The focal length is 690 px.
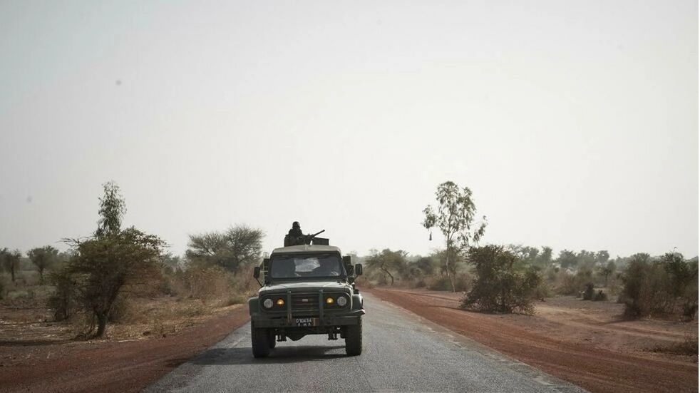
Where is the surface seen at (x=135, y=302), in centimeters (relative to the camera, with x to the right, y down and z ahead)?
(-1011, 500, 3250)

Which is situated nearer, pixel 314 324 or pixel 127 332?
pixel 314 324

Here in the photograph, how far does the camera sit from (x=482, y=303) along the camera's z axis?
39344 mm

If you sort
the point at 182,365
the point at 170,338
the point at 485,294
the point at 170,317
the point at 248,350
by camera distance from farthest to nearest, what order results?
1. the point at 485,294
2. the point at 170,317
3. the point at 170,338
4. the point at 248,350
5. the point at 182,365

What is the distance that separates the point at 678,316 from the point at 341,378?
26514 mm

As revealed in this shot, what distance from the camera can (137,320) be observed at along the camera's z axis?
2956 cm

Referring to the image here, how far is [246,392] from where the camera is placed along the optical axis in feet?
33.0

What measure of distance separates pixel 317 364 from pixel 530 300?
27101 millimetres

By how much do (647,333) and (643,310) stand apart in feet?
24.8

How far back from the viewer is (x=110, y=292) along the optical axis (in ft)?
78.1

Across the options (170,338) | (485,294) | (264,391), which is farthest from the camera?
(485,294)

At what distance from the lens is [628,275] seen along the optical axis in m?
34.3

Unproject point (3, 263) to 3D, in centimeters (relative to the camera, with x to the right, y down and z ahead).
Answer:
(-3963, 767, 7912)

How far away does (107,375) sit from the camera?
42.4 ft

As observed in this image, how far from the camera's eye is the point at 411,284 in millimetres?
79750

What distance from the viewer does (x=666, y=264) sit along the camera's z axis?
125 ft

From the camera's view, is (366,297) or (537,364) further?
(366,297)

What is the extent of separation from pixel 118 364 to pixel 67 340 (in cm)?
921

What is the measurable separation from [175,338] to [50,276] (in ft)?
17.8

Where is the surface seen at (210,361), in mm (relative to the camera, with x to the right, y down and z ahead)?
(-2780, 3284, 13781)

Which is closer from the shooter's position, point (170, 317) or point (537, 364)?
point (537, 364)

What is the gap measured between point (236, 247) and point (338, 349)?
58.3 meters

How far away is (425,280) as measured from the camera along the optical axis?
7825 centimetres
